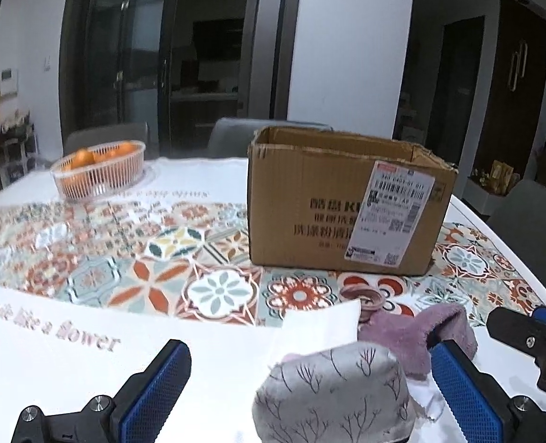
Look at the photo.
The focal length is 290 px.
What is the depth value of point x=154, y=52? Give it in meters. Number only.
1.475
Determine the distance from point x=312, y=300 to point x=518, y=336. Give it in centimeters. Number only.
22.9
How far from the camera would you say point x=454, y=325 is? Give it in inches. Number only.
8.3
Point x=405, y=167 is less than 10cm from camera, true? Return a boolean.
false
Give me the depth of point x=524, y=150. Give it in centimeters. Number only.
198.1
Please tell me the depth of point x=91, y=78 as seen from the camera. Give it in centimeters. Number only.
154.7
